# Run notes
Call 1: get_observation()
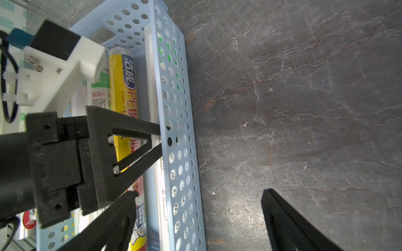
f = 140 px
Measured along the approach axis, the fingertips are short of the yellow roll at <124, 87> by 16 cm.
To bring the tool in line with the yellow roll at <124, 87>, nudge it left.
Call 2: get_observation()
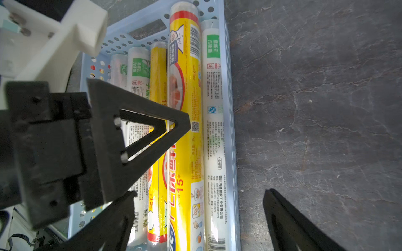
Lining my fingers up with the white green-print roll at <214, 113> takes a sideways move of 2 cm right.
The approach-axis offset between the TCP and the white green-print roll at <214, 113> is 10 cm.
